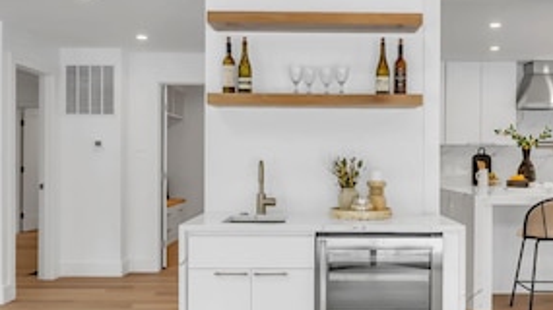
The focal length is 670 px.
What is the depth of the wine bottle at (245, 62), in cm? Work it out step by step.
Edge pixels: (245, 37), (244, 92)
Actual size: about 29.5 cm
Size in the image = sqrt((245 - 244)^2 + (92 - 37)^2) = 55 px
Depth = focal length * actual size / size in the image = 670 * 29.5 / 55 = 359.4 cm
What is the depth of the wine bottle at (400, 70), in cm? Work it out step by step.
Edge pixels: (400, 39), (400, 94)
Actual size: about 29.7 cm
Size in the image = 94 - 39 = 55 px
Depth = focal length * actual size / size in the image = 670 * 29.7 / 55 = 361.8 cm
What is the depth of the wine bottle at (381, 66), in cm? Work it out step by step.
Edge pixels: (383, 37), (383, 94)
Actual size: about 30.9 cm
Size in the image = 94 - 37 = 57 px
Depth = focal length * actual size / size in the image = 670 * 30.9 / 57 = 363.2 cm
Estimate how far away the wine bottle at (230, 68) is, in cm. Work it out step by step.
Edge pixels: (230, 37), (229, 92)
Actual size: about 29.8 cm
Size in the image = sqrt((230 - 229)^2 + (92 - 37)^2) = 55 px
Depth = focal length * actual size / size in the image = 670 * 29.8 / 55 = 363.0 cm
